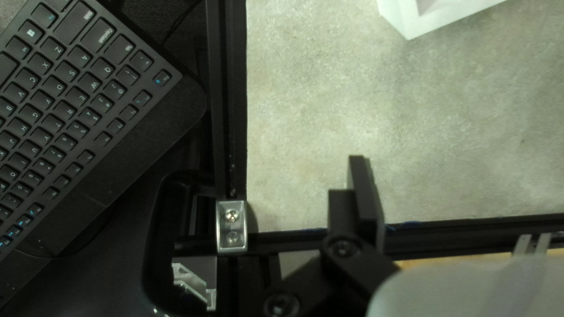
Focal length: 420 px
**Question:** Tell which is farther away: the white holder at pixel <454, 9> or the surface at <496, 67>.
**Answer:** The surface at <496, 67>.

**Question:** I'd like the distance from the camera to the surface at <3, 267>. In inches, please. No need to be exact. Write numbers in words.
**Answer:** Twenty inches.

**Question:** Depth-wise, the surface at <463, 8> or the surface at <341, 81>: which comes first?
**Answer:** The surface at <463, 8>.

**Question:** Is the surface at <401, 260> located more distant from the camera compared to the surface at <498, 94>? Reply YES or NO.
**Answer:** YES.

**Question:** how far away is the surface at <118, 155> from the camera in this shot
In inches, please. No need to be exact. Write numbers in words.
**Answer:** Seventeen inches.

